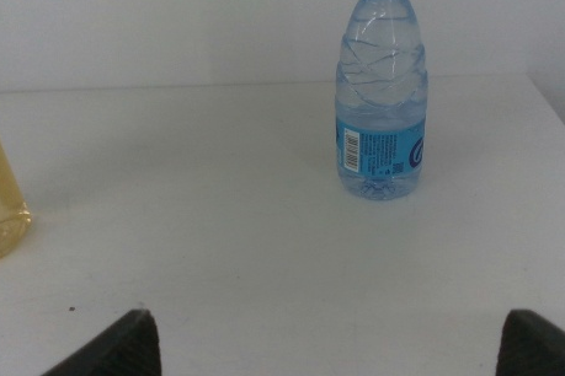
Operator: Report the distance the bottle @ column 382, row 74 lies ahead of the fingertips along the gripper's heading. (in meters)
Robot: Roughly 0.270 m.
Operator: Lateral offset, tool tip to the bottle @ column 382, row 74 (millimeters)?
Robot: Approximately 46 mm to the right.
